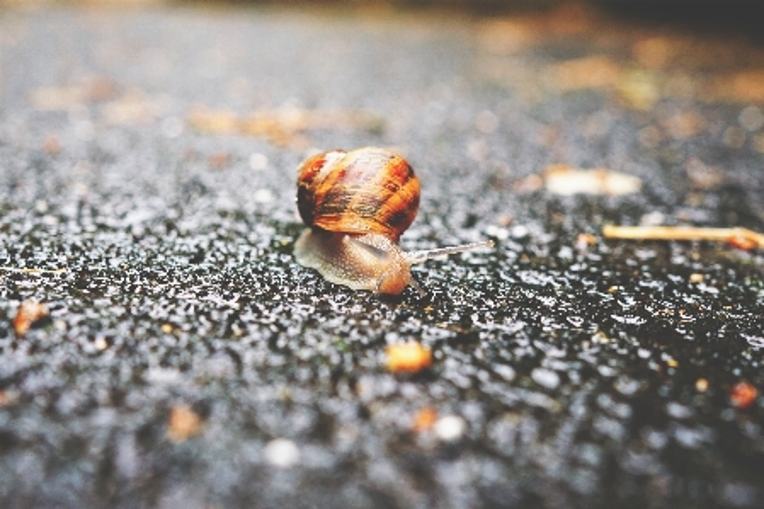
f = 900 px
In the real world, the longest dimension of the brown striped shell located at 358,191 is about 1 inch.
The span of the dry leaf fragment located at 589,181 along its longest direction is 1 inch.
Looking at the brown striped shell located at 358,191 and the dry leaf fragment located at 589,181, what sits nearer the lens is the brown striped shell.
